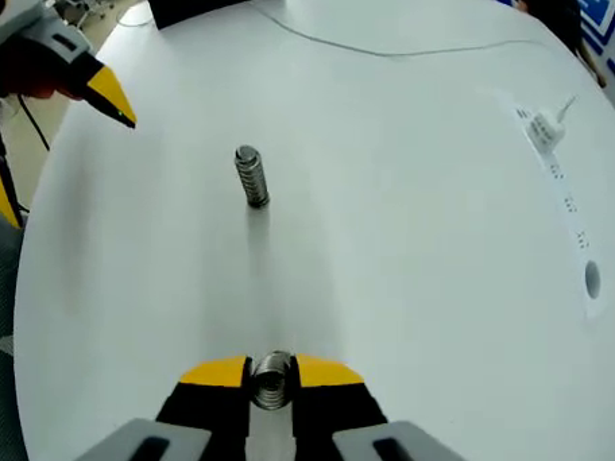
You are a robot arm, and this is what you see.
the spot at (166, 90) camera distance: 257 millimetres
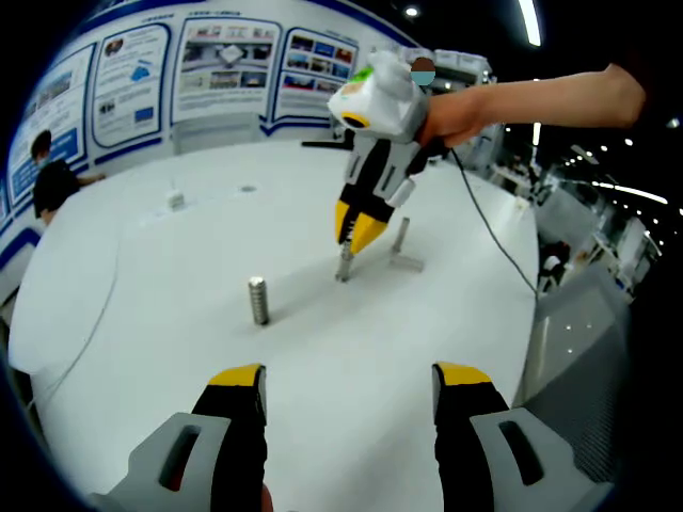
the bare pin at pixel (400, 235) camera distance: 342 millimetres
